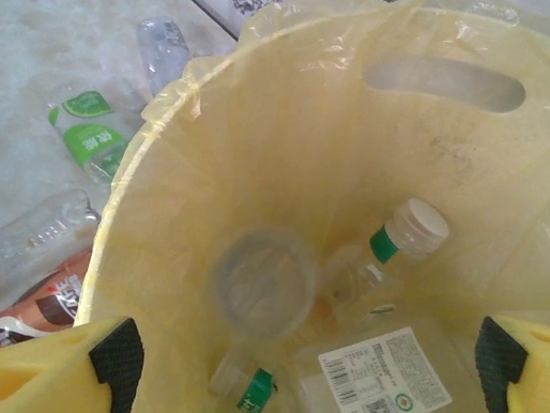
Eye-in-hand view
Looking through the wrist camera, on which side of the gripper would you find the white-labelled bottle at (383, 383): right or left? -> right
Relative to the white-capped bottle at (405, 239), which way, right or left in the camera view, is the gripper's sideways misalignment? -> left
